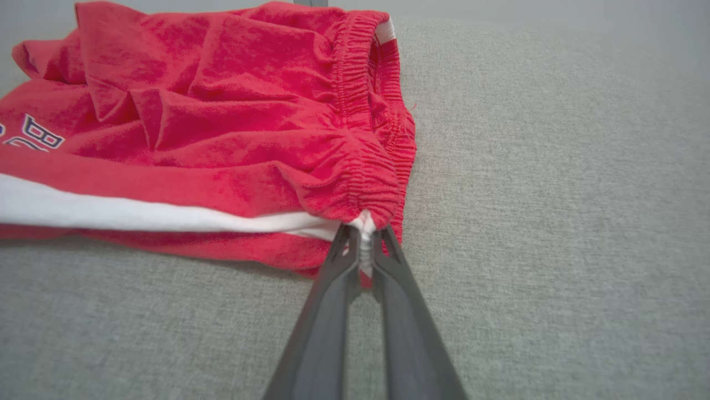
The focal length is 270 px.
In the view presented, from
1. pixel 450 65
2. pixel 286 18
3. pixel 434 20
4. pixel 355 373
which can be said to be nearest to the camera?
pixel 355 373

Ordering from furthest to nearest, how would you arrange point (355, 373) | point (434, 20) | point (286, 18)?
point (434, 20) → point (286, 18) → point (355, 373)

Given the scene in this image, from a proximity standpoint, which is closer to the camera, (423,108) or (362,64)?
(362,64)

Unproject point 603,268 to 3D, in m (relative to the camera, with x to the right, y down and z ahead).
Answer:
(0.111, 0.032, 0.120)

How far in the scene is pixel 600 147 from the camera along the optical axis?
166 mm

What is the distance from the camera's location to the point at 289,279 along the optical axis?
116mm

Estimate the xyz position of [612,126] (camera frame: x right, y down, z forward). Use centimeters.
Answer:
(17.3, -4.8, 18.0)

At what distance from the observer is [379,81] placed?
0.18 meters

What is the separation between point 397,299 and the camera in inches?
2.65

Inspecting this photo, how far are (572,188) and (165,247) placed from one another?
8.05 inches

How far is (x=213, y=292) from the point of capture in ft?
0.37

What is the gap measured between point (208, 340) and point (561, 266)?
15.1cm

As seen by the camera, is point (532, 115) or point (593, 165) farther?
point (532, 115)

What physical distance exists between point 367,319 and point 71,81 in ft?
0.75

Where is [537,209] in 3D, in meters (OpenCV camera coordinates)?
(0.092, 0.006, 0.137)

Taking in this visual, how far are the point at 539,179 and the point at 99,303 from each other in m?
0.22

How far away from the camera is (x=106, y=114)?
151 mm

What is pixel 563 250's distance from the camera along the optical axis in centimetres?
12.5

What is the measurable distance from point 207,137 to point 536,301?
0.17 meters

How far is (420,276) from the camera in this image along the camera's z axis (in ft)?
0.38

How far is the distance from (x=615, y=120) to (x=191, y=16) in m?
0.28

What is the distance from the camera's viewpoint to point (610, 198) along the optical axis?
0.468 ft

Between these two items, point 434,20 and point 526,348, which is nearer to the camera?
point 526,348
